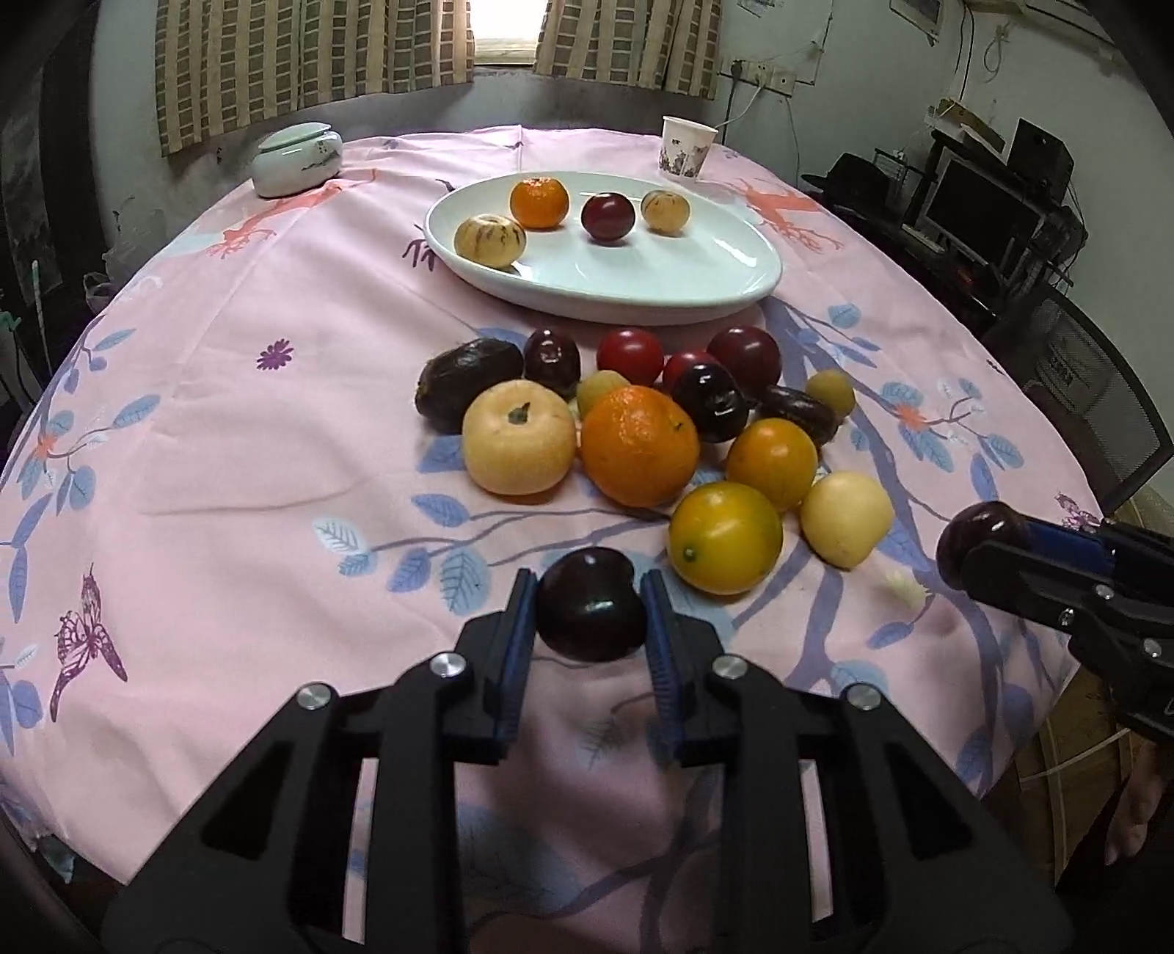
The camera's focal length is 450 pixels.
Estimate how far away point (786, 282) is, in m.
0.327
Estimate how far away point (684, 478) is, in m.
0.155
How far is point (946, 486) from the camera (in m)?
0.200
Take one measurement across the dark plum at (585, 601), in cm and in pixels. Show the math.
True size ~ 3.1 cm
Endpoints: (572, 551), (602, 662)
Size in the image = sqrt((602 - 572)**2 + (662 - 551)**2) = 115 px
